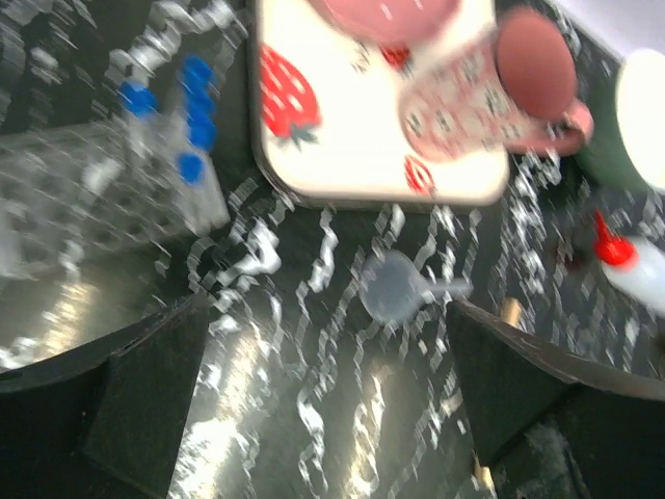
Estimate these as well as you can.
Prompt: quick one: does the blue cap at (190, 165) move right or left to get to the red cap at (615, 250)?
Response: right

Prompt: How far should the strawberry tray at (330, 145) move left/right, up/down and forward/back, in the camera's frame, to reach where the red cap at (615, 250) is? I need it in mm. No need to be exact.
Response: right 316; down 89; forward 97

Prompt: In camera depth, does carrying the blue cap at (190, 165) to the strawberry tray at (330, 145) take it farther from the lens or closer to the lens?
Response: farther

